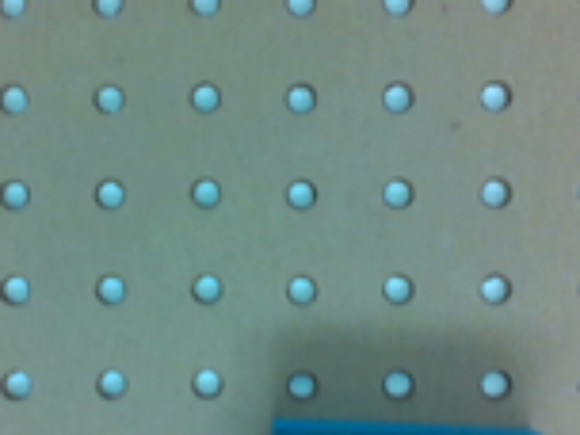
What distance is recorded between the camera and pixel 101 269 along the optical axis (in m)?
0.304

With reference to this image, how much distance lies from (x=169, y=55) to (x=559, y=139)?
104 mm

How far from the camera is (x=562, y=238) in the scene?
314 millimetres

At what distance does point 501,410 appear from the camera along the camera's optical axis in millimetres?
313

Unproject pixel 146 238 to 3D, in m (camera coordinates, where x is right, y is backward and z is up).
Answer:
(-0.038, -0.305, -0.005)

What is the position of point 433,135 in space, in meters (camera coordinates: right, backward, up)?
(0.037, -0.311, 0.021)

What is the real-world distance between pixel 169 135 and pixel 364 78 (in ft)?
0.174

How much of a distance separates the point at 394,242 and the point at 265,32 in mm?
65

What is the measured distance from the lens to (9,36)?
0.303 m

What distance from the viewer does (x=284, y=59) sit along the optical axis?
30.9 cm

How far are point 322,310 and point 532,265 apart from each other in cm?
5.6

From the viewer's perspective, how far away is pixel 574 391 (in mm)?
314

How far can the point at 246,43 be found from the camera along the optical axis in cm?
30.8

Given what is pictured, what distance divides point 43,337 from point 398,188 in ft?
0.333

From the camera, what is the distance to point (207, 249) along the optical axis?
0.307 metres

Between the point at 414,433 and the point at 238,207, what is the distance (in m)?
0.073

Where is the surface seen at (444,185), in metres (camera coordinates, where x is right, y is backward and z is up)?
(0.040, -0.311, 0.008)

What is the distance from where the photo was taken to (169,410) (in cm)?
30.6
